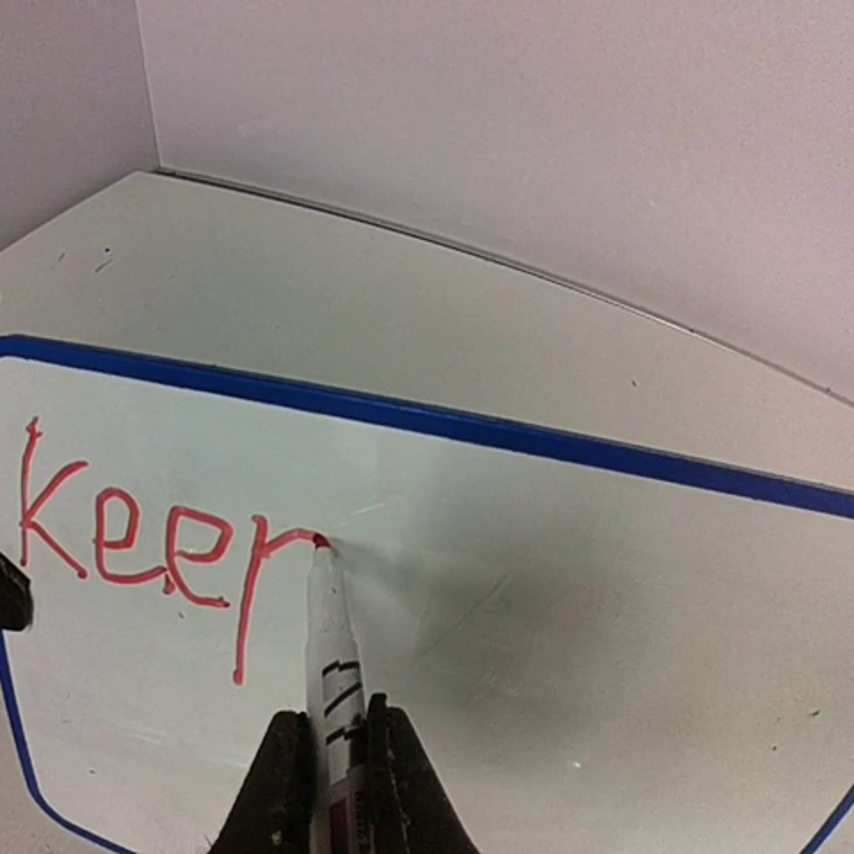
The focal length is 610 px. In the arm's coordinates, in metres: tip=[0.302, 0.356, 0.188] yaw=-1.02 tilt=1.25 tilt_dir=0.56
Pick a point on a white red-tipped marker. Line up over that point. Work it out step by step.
White red-tipped marker: pixel (335, 659)
Going straight down, the gripper lands at: (350, 736)
Gap right in the image: about -0.003 m
Gap up in the image: about 0.015 m
Image right, in the arm's axes = (cos(yaw), sin(yaw)) = (cos(-1.02), sin(-1.02)) = (0.523, -0.852)
Image up, in the arm's axes = (-sin(yaw), cos(yaw)) = (0.852, 0.523)
Move = gap right * image right + gap up * image up = -0.003 * (0.523, -0.852) + 0.015 * (0.852, 0.523) = (0.011, 0.010) m
Target = tip + move = (0.302, 0.356) + (0.011, 0.010) = (0.313, 0.366) m
Length of the move = sqrt(0.011^2 + 0.010^2) = 0.015 m
Lined up to begin with (within 0.02 m)? 0.015 < 0.02, so yes
